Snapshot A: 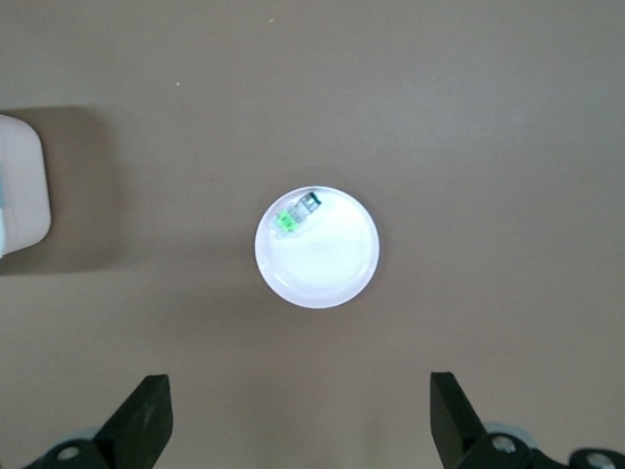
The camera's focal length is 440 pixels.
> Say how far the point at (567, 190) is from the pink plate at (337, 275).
Around 14.3 inches.
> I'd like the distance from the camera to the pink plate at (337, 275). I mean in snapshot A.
Roughly 26.6 inches.
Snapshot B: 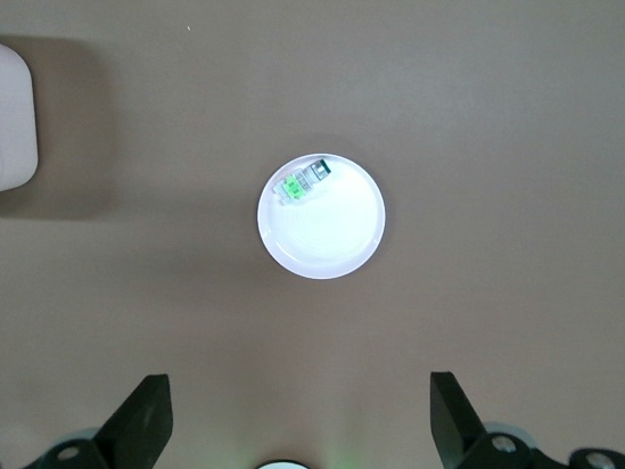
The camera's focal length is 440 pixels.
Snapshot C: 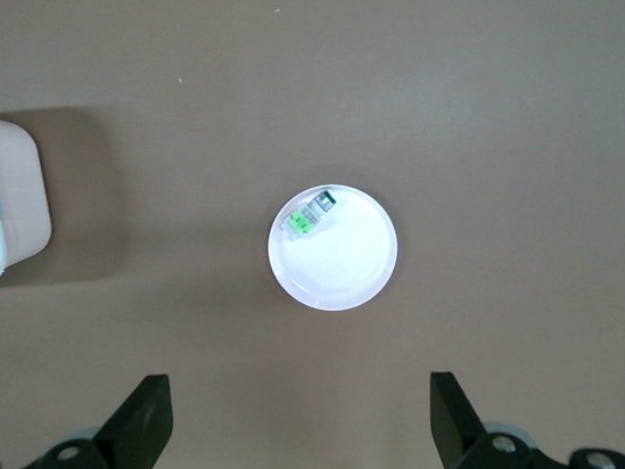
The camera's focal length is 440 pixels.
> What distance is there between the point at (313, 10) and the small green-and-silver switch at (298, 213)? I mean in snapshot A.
Around 11.7 inches.
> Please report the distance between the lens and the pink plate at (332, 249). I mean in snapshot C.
25.6 inches, roughly.
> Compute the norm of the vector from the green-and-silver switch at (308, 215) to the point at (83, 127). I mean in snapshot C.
About 13.8 inches.
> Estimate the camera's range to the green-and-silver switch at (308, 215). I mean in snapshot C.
About 24.3 inches.
